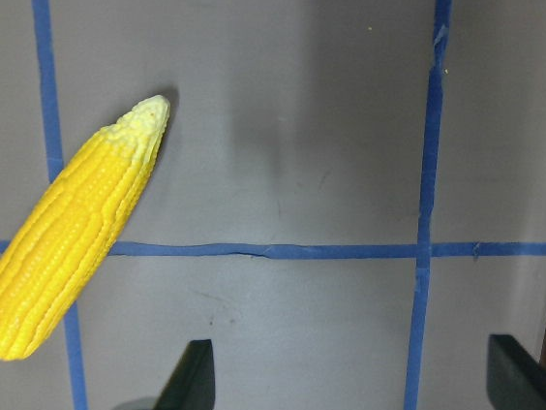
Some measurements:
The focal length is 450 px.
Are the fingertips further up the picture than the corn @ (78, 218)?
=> No.
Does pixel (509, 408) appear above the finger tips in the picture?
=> No.
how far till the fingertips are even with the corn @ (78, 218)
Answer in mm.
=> About 106 millimetres.
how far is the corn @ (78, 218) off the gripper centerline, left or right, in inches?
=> Left 5.9 inches.
